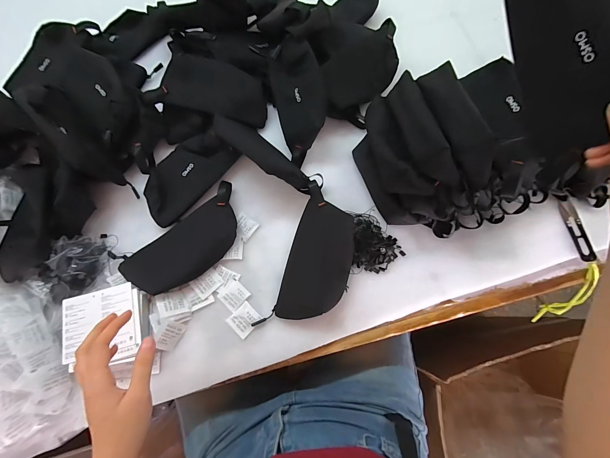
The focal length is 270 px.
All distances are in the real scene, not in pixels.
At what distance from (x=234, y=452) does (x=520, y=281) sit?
1.652ft

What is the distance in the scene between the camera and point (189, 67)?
487 millimetres

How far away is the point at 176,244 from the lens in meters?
0.421

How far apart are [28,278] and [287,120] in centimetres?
48.4

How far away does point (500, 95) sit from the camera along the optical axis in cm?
40.2

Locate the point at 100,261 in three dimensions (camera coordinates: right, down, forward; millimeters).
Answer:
(-329, 52, 440)

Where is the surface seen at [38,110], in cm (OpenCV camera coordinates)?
(-40.2, -17.9, 41.4)

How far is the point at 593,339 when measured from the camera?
0.855ft

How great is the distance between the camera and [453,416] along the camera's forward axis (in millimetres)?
968

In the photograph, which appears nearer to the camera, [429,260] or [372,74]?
[429,260]

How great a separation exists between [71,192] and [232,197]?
0.818 ft

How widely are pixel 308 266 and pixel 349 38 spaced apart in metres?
0.420

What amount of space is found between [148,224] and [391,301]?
0.436 meters

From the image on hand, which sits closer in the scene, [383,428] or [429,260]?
[383,428]

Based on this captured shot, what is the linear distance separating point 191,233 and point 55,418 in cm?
31.0

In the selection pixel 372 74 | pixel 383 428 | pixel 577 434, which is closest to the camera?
pixel 577 434

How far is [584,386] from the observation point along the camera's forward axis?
0.262 metres

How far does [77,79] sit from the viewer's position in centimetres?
52.1

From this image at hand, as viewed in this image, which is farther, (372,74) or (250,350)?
(372,74)

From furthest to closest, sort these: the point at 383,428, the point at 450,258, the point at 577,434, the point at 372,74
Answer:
the point at 372,74 > the point at 450,258 > the point at 383,428 > the point at 577,434

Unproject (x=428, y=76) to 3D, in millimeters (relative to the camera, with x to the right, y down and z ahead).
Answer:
(184, -227, 407)

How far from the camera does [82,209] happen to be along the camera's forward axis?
0.451m

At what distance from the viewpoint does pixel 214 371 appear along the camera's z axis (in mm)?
403
